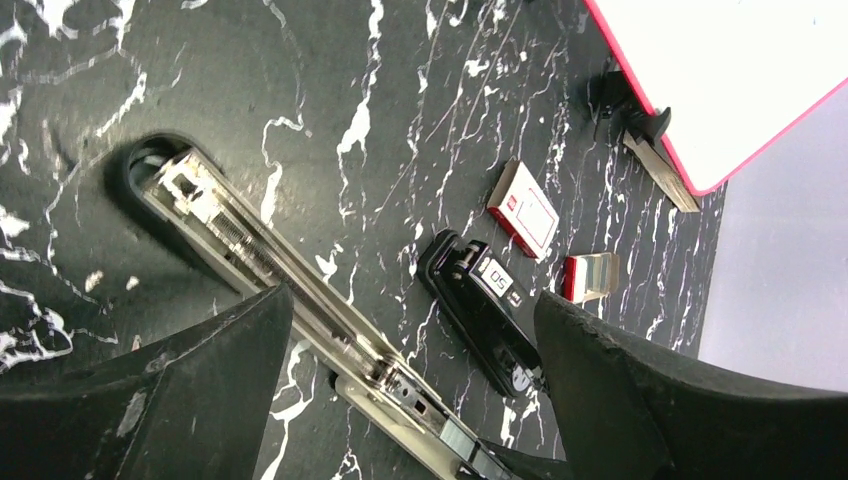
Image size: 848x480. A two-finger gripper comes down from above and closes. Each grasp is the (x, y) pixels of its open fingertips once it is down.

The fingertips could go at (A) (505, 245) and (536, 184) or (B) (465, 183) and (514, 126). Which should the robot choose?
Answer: A

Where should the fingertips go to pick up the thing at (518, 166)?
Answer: [[499, 252], [534, 166]]

